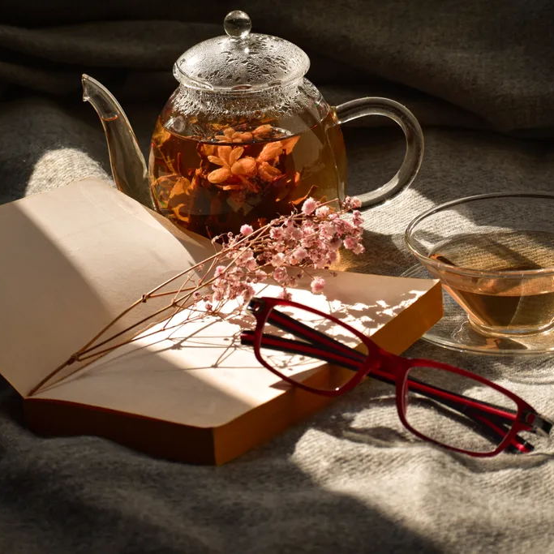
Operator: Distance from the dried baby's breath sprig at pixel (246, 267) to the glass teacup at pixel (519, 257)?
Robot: Best guess: 0.127 m.
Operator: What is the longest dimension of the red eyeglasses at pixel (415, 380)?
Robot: 0.132 m, roughly.
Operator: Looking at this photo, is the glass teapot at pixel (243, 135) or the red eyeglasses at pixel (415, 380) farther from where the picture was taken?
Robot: The glass teapot is further.
